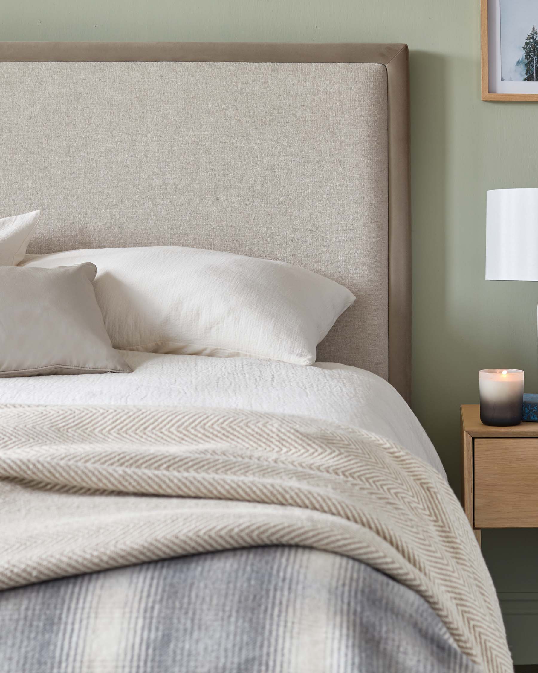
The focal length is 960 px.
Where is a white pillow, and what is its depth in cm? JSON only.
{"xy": [208, 301], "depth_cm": 167.9}
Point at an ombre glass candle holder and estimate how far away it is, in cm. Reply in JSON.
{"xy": [501, 396], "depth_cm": 178.9}
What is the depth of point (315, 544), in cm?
99.2
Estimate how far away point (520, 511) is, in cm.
174.7
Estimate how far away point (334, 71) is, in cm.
199.1
